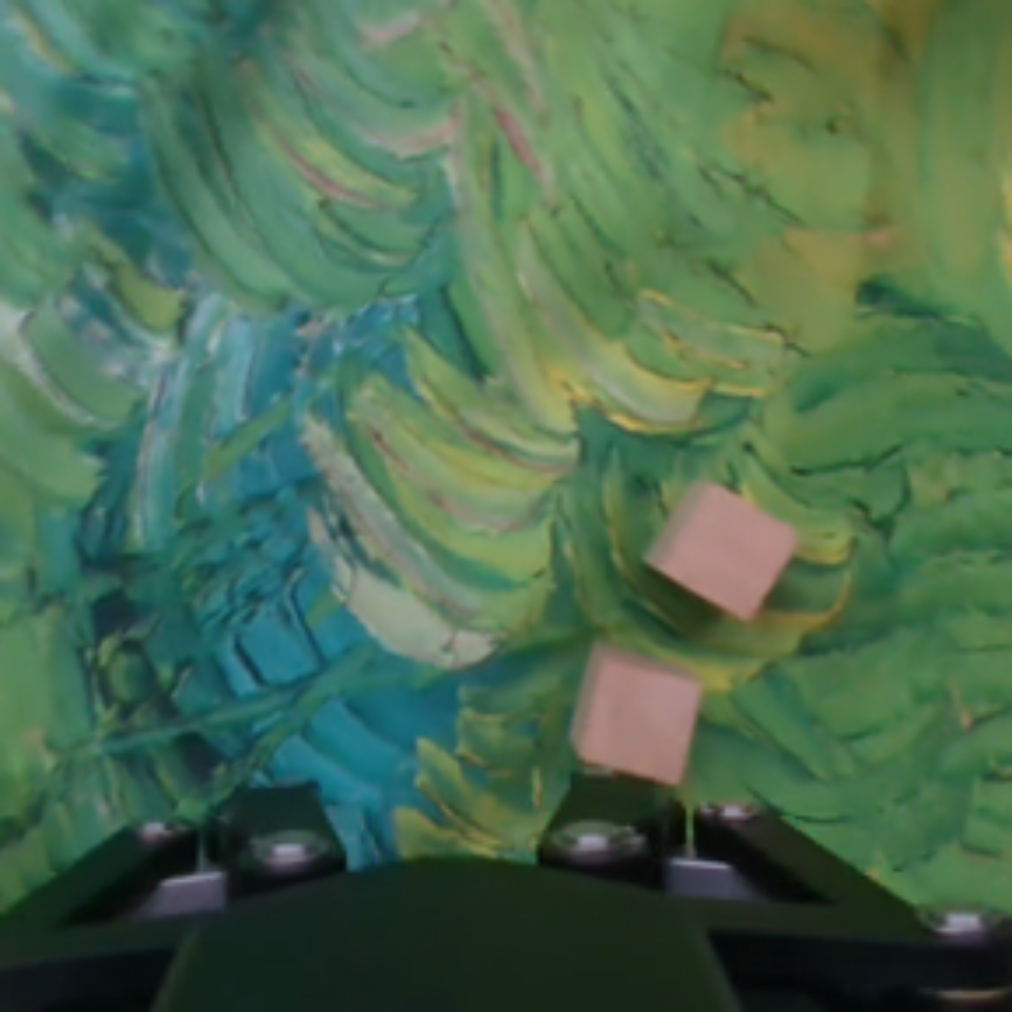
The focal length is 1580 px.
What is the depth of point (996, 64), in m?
0.323
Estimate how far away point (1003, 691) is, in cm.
32.2
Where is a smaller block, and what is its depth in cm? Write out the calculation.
Position in the image: (642, 695)
Endpoints: (578, 700), (690, 728)
Size in the image = √((690 − 578)² + (728 − 700)²) = 115 px
Real size ≈ 2.2 cm
Depth = focal length × real size / size in the image = 1580 × 2.2 / 115 = 30.2 cm
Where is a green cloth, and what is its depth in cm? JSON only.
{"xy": [145, 183], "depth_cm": 31.5}
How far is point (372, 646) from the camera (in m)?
0.316
